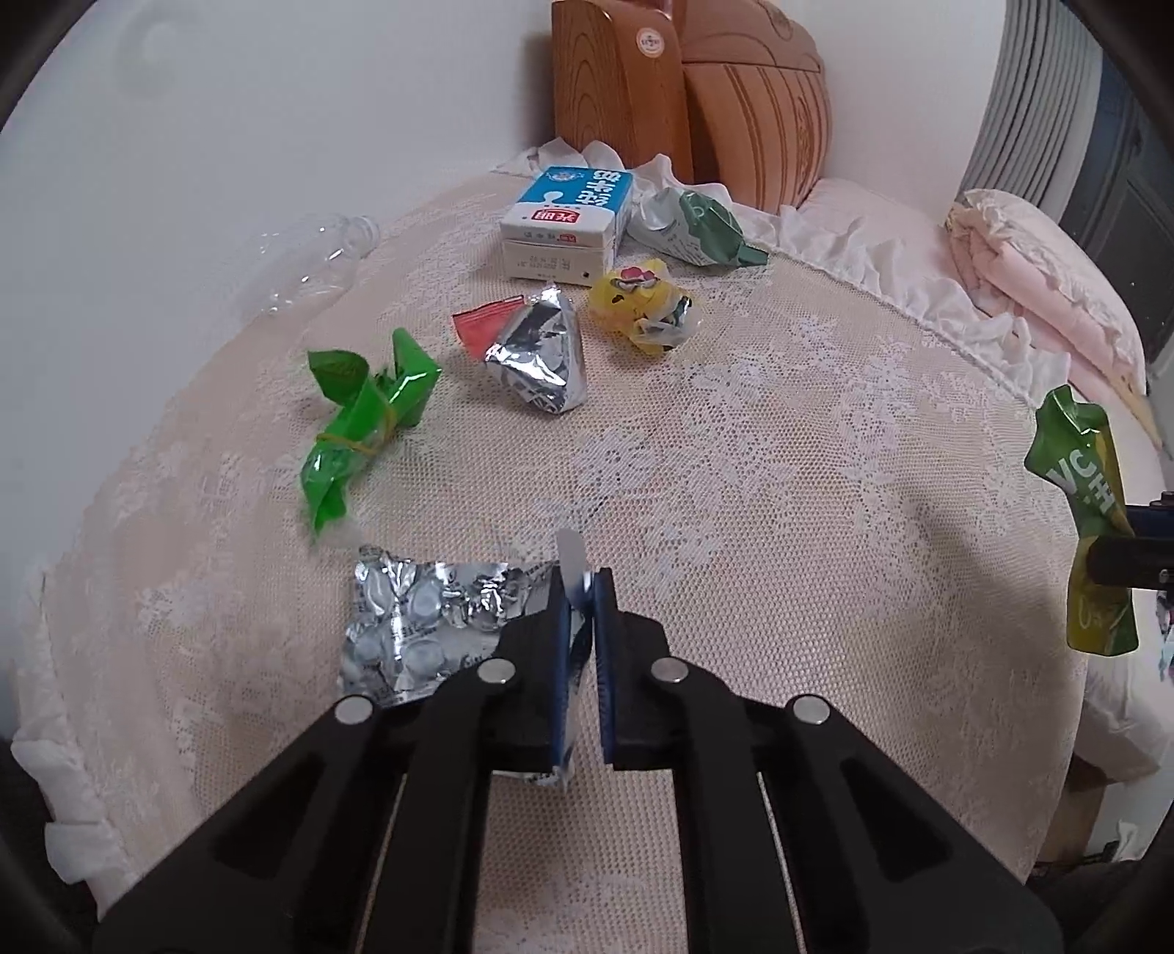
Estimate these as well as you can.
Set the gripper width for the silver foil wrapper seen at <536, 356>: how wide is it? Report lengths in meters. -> 0.043 meters
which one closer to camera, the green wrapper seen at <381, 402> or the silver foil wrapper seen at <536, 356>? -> the green wrapper
